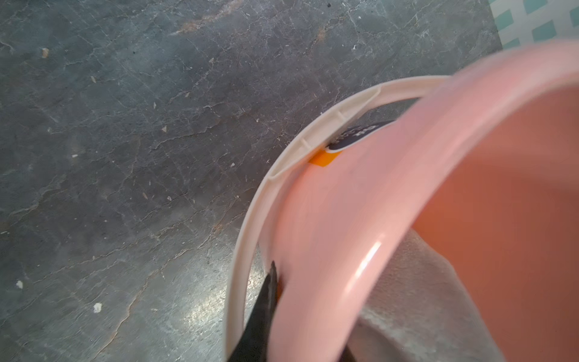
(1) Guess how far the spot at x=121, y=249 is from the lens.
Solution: 19.4 centimetres.
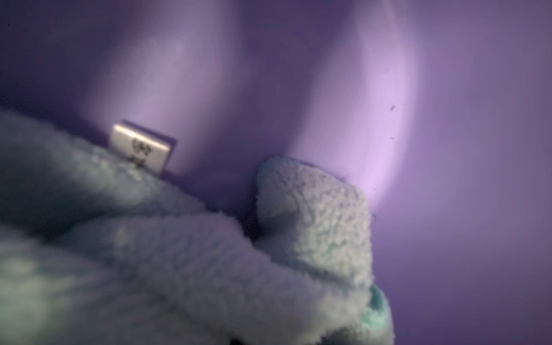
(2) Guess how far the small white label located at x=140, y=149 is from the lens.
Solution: 6.4 centimetres.
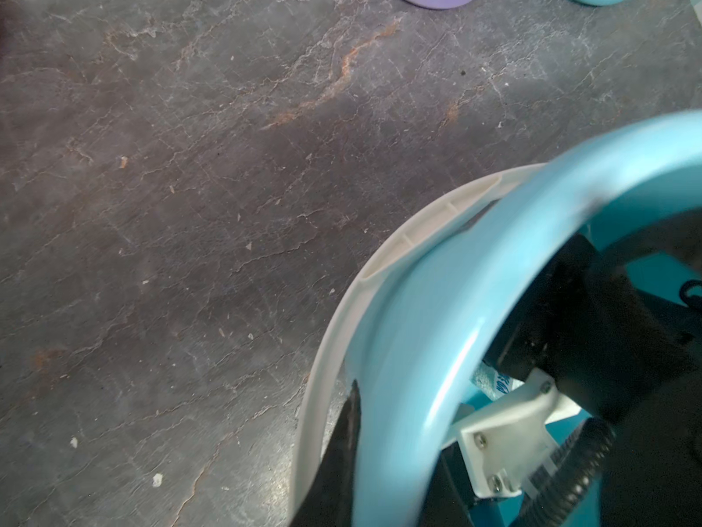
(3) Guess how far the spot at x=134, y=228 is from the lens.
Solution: 24.3 centimetres.
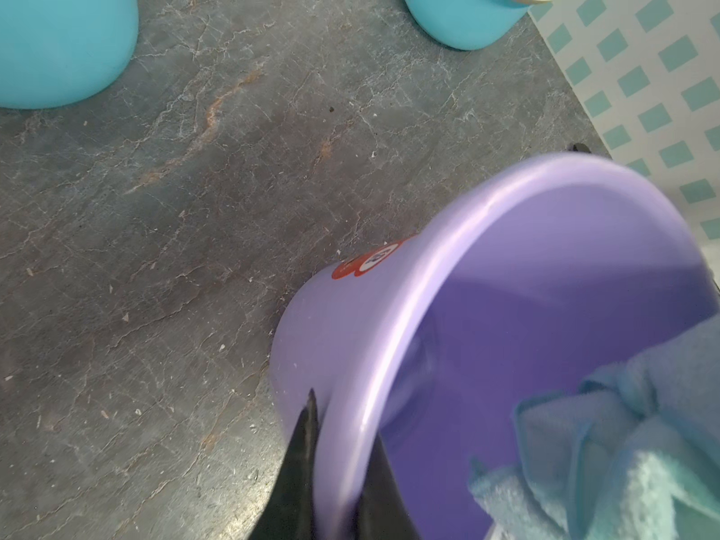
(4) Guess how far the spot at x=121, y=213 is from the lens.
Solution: 23.3 centimetres.
